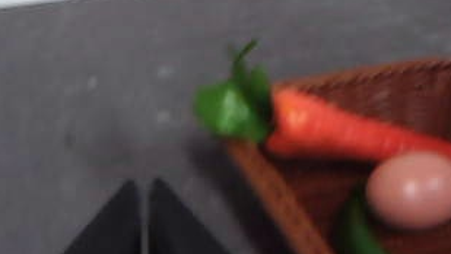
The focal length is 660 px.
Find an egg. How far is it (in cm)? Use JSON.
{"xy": [415, 190], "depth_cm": 37.5}
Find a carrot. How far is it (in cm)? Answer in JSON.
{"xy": [311, 124], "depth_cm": 41.0}
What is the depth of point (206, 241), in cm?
9.6
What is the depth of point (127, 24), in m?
0.710
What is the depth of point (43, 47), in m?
0.670
